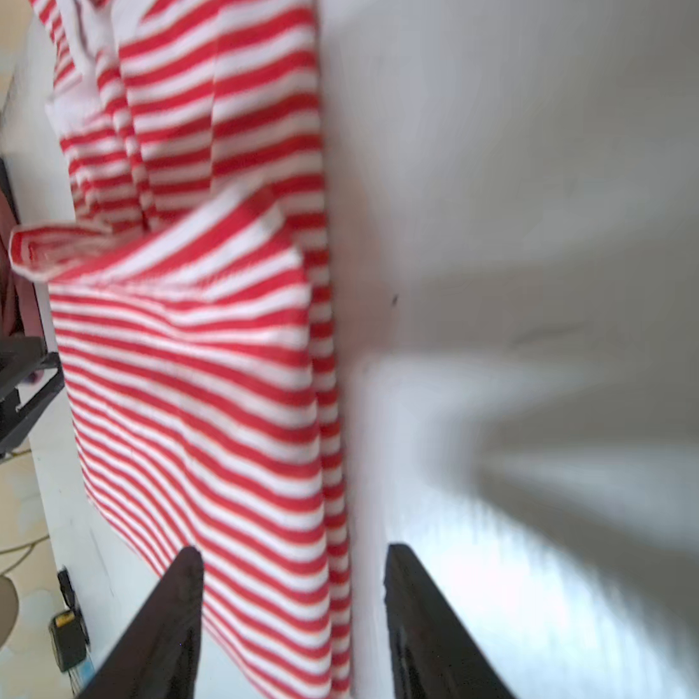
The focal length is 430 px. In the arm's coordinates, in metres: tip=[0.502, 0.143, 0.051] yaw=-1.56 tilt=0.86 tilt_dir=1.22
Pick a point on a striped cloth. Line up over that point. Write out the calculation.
Striped cloth: pixel (140, 117)
Going straight down, the gripper lands at: (386, 500)
Gap right in the picture ≈ -0.095 m
Gap up in the picture ≈ 0.107 m
Picture right, in the arm's axes = (cos(yaw), sin(yaw)) = (cos(-1.56), sin(-1.56)) = (0.011, -1.000)
Picture up, in the arm's axes = (-sin(yaw), cos(yaw)) = (1.000, 0.011)
Move = gap right × picture right + gap up × picture up = -0.095 × (0.011, -1.000) + 0.107 × (1.000, 0.011) = (0.106, 0.096) m
Target = tip + move = (0.502, 0.143) + (0.106, 0.096) = (0.608, 0.239) m
Length of the move = √(0.106² + 0.096²) = 0.143 m
Lined up already (within 0.02 m)? 0.143 ≥ 0.02, so no
